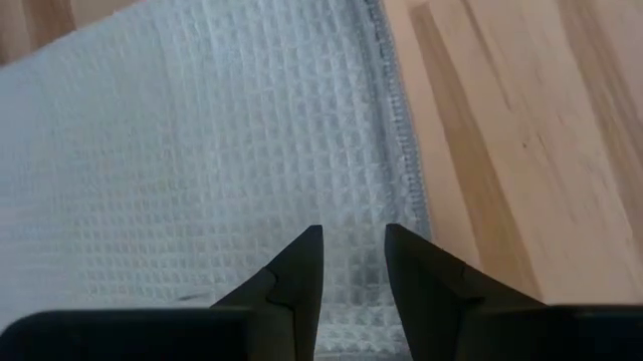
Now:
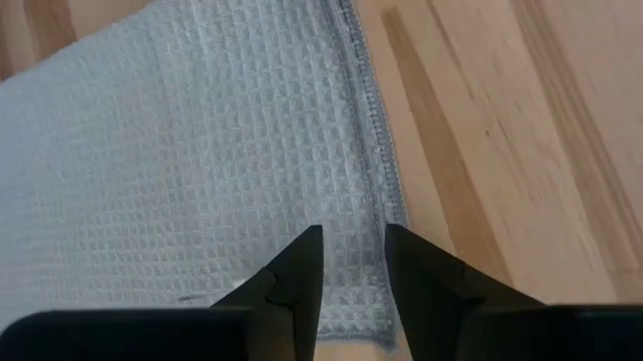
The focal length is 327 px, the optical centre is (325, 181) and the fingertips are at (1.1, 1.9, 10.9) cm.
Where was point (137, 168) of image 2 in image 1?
[137, 168]
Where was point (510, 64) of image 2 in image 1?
[553, 72]
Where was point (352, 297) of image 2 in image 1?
[369, 318]
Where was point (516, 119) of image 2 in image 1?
[558, 132]
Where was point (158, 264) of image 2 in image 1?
[157, 270]
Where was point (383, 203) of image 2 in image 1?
[406, 216]
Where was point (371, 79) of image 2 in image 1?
[397, 82]
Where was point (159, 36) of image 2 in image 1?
[164, 27]
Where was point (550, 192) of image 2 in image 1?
[593, 212]
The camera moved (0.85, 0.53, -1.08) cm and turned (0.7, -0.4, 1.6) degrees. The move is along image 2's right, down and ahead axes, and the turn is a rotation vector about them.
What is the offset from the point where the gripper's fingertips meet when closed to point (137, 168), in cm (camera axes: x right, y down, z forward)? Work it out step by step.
In image 1: (137, 168)
Lens distortion: small
Without the rotation = (137, 168) rotated by (-0.7, 0.4, -1.6) degrees = (140, 177)
Parallax in y = 177 - 168 = 9 px, too small to triangulate
Depth ≈ 19.2 cm
Right of the camera ≈ -11.2 cm
Down from the camera ≈ -0.7 cm
From the fingertips = (right, down, depth) - fingertips = (-11.2, -0.7, 19.2) - (1.1, 1.9, 10.9) = (-12.3, -2.6, 8.3) cm
Would closing now pinch that exact spot? no
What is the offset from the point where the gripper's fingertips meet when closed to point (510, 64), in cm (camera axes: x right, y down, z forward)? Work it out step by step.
In image 1: (553, 72)
Lens distortion: small
Without the rotation = (553, 72) rotated by (-0.7, 0.4, -1.6) degrees = (552, 70)
Parallax in x = 552 - 510 = 42 px
Pixels from centre = 552 - 325 = 227 px
Depth = (focal length * move right - pixels from centre * move ahead) / parallax = (327 * 0.85 - 227 * (-1.08)) / 42 = (277.95 - (-245.16)) / 42 = 523.11 / 42 = 12.5 cm
Right of the camera = (x - centre x) * depth / focal length = (510 - 325) * 12.5 / 327 = 7.1 cm
Down from the camera = (y - centre y) * depth / focal length = (64 - 181) * 12.5 / 327 = -4.5 cm
From the fingertips = (right, down, depth) - fingertips = (7.1, -4.5, 12.5) - (1.1, 1.9, 10.9) = (6.0, -6.4, 1.6) cm
Would closing now pinch that exact spot? no
